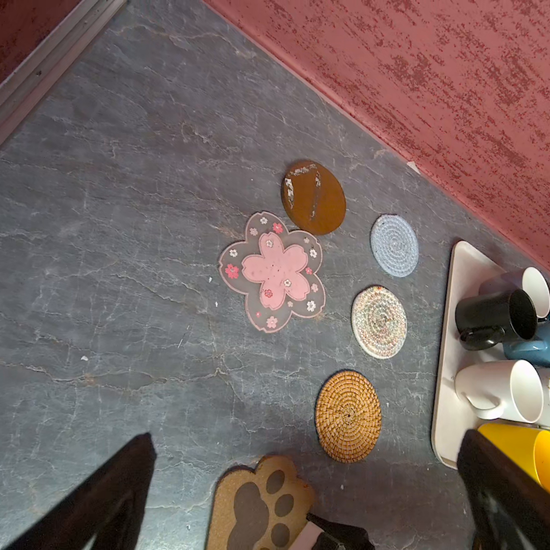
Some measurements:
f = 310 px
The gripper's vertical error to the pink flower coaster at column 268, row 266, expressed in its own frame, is 9 cm down.
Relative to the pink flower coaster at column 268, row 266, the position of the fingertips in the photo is lower.
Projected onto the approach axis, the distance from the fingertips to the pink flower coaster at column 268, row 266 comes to 32 cm.
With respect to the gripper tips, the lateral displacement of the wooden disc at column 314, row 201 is 2 cm right.
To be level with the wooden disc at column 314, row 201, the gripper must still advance 40 cm.
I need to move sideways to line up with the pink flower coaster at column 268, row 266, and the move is 5 cm left.
